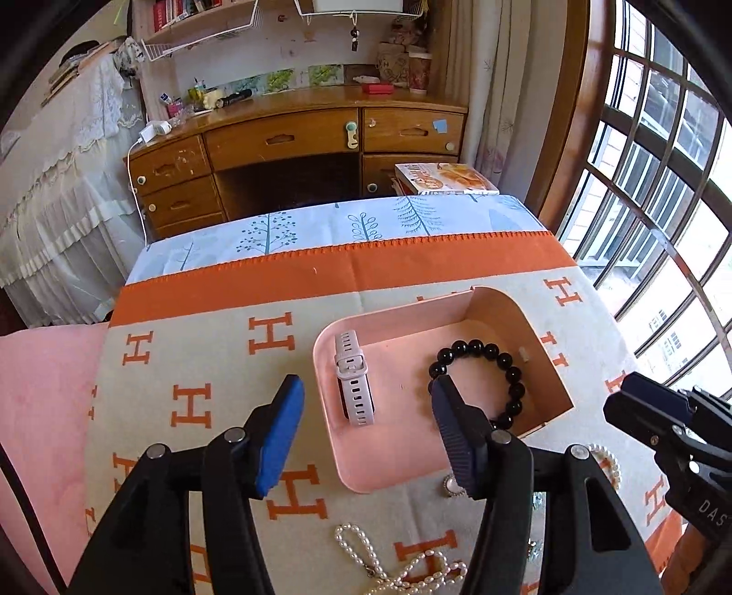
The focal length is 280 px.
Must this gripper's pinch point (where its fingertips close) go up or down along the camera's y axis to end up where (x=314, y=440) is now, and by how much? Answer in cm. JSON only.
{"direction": "down", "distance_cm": 6.7}

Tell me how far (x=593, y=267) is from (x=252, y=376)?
165.1 centimetres

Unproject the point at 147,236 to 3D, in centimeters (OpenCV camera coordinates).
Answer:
(-89.7, -30.5, 88.1)

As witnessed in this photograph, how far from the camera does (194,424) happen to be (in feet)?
0.669

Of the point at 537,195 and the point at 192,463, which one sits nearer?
the point at 192,463

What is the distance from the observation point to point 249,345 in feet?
0.833

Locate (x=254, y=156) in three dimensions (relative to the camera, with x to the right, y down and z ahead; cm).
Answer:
(-35.2, -49.2, 75.3)

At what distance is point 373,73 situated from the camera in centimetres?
93.9

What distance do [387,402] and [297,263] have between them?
0.190 m

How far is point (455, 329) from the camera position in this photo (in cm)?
26.2

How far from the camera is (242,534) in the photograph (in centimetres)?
4.1

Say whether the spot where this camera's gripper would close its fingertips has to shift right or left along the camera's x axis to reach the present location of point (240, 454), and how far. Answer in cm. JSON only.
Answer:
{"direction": "left", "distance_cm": 3.6}

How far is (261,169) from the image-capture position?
0.911 m

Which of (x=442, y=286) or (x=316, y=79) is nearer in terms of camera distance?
(x=442, y=286)

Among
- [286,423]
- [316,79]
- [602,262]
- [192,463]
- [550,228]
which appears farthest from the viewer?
[602,262]

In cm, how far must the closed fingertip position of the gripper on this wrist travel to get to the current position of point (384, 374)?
10.8

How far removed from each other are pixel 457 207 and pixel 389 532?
0.423 meters

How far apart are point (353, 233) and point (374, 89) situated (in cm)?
75.2

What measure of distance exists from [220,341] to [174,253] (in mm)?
204

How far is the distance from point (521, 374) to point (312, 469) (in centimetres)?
19.4

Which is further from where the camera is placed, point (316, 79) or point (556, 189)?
point (316, 79)

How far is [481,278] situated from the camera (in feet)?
0.999

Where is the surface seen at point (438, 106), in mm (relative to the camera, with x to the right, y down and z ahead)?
(231, -630, 678)

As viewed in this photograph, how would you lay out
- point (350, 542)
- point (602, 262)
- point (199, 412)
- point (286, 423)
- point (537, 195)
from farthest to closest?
point (602, 262), point (537, 195), point (199, 412), point (350, 542), point (286, 423)

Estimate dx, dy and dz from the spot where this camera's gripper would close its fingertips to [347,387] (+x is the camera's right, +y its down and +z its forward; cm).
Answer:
(-1.1, 1.5, 4.7)

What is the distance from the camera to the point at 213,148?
69.5cm

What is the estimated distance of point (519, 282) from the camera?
30.2 centimetres
